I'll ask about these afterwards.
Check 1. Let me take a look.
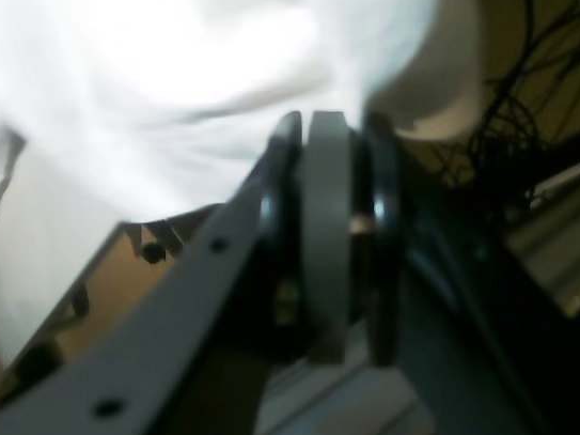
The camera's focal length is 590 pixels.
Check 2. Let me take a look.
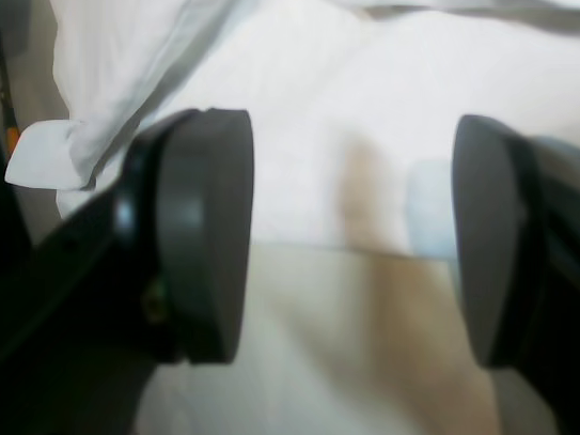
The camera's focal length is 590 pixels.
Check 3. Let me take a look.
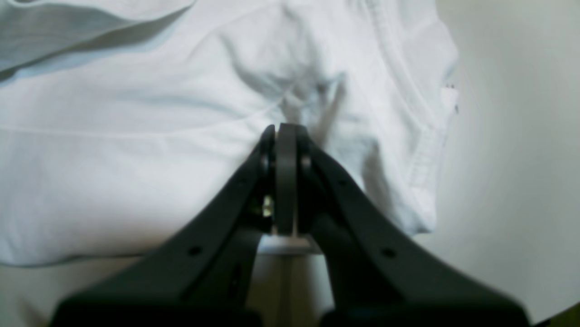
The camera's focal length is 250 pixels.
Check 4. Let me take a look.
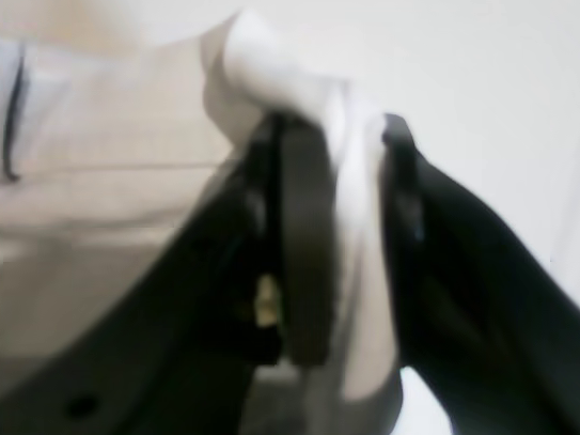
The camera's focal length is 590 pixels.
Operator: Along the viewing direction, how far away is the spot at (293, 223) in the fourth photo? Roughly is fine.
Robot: 9 cm.
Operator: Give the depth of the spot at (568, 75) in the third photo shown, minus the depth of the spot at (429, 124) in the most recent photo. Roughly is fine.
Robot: -11 cm.
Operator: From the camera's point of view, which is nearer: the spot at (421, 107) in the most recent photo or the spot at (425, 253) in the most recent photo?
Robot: The spot at (425, 253) in the most recent photo.
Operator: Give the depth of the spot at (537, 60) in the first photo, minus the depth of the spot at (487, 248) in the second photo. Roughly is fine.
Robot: 68 cm.
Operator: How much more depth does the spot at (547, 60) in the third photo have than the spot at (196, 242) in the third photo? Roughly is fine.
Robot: 7 cm.
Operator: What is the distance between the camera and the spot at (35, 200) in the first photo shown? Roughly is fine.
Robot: 31 cm.
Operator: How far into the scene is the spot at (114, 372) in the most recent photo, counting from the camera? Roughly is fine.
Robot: 6 cm.
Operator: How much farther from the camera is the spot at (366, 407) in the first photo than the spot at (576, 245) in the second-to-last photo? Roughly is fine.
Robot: 15 cm.
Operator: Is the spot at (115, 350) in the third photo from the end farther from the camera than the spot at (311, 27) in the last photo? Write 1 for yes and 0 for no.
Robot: 0
